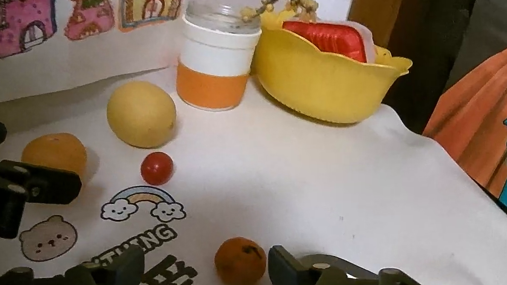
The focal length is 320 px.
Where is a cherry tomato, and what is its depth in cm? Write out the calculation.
Position in the image: (158, 165)
Edge pixels: (157, 151), (157, 185)
Size in the image = 185 − 151 = 34 px
Physical size ≈ 2.5 cm
Depth = focal length × physical size / size in the image = 320 × 2.5 / 34 = 23.5 cm
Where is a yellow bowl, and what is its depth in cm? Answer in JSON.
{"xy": [326, 86], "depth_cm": 31.2}
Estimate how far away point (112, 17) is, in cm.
25.8
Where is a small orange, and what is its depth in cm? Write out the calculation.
Position in the image: (239, 257)
Edge pixels: (220, 246), (259, 280)
Size in the image = √((259 − 220)² + (280 − 246)²) = 52 px
Physical size ≈ 3.0 cm
Depth = focal length × physical size / size in the image = 320 × 3.0 / 52 = 18.5 cm
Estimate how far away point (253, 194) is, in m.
0.253
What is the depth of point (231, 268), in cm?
17.5
